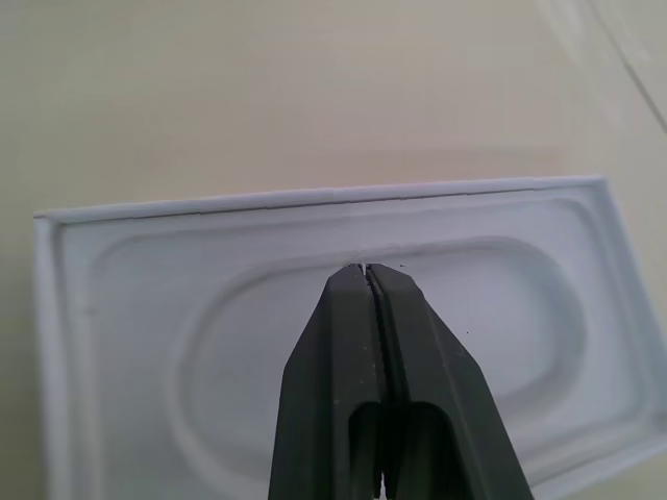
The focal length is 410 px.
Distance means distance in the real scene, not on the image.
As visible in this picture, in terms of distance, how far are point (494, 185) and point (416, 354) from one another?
9.5 cm

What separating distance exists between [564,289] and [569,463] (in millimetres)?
53

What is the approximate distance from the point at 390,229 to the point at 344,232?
15 mm

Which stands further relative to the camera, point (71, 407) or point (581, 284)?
point (581, 284)

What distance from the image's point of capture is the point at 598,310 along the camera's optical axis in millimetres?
138

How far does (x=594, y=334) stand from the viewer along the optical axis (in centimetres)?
13.5

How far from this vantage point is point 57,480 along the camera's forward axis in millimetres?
82

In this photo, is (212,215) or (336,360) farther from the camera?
(212,215)

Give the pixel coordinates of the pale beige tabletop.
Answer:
[262, 94]

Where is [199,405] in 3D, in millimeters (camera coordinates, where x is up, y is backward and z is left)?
(-36, -94, 29)

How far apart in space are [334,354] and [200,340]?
47mm

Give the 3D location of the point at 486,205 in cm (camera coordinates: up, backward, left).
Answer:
(1.5, -13.6, -5.2)

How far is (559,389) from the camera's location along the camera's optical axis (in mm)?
128

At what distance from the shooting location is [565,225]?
14.5cm

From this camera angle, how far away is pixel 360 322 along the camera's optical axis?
0.229 ft

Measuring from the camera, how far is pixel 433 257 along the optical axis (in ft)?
0.406

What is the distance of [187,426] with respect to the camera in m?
0.092

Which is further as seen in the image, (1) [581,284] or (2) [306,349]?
(1) [581,284]
